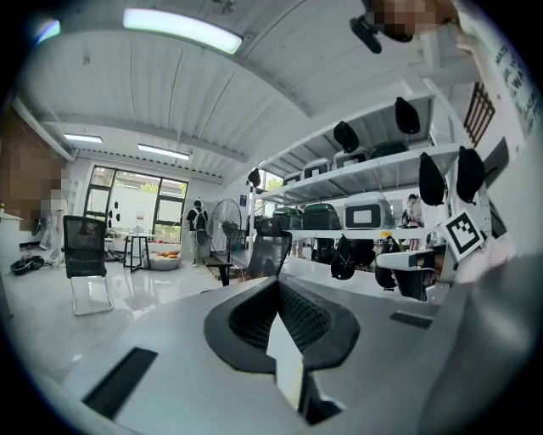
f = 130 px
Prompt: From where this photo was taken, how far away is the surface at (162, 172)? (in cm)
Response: Approximately 323.5 centimeters

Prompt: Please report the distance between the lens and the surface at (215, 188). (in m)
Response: Approximately 4.358 meters

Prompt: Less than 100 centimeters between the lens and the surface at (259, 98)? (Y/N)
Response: N

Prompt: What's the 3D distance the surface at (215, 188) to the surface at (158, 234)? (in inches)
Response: Approximately 97.3 inches

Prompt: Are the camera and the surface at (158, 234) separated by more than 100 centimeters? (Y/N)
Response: Y

